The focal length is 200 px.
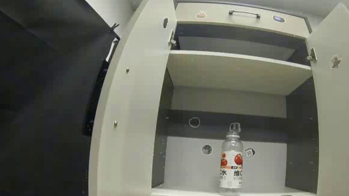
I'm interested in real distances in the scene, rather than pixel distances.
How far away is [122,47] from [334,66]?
48.0 centimetres

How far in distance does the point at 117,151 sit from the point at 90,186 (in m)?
0.074

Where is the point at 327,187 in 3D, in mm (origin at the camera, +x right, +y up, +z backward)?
(366, -229, -303)

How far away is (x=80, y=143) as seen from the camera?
93.7 centimetres

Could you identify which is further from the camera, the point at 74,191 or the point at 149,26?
the point at 74,191

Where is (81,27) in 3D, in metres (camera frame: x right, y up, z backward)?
(-0.570, 0.506, -0.981)

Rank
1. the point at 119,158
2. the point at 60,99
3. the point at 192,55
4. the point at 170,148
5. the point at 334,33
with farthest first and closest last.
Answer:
the point at 60,99 → the point at 170,148 → the point at 192,55 → the point at 334,33 → the point at 119,158

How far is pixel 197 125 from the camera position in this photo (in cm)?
70.4

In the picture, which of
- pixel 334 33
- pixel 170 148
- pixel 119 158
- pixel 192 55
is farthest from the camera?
pixel 170 148

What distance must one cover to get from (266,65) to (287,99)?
25.8 centimetres

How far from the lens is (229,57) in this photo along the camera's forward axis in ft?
1.754

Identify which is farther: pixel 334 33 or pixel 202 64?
pixel 202 64

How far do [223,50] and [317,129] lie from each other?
19.16 inches

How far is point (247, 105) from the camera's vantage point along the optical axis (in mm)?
702

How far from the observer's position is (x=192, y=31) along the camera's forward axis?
0.662m

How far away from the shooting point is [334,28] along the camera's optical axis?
351mm

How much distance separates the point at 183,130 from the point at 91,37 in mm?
915

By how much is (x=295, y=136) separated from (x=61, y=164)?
1.035 metres

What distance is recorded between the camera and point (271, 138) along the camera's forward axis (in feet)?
2.106

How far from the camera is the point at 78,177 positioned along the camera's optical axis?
0.843 m

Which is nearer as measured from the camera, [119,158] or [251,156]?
[119,158]

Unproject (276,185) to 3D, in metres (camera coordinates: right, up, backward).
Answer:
(0.383, -0.368, -0.577)

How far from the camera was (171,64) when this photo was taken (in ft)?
2.019
